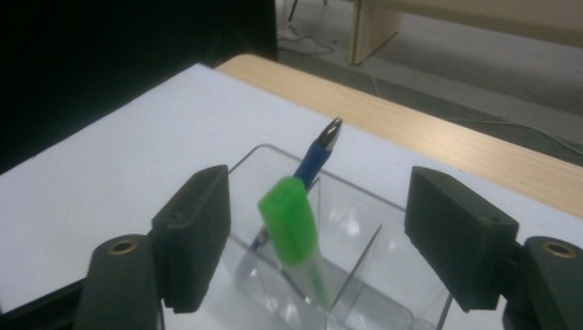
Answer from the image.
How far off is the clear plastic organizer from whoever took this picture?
From the lens, the clear plastic organizer is about 20.7 cm away.

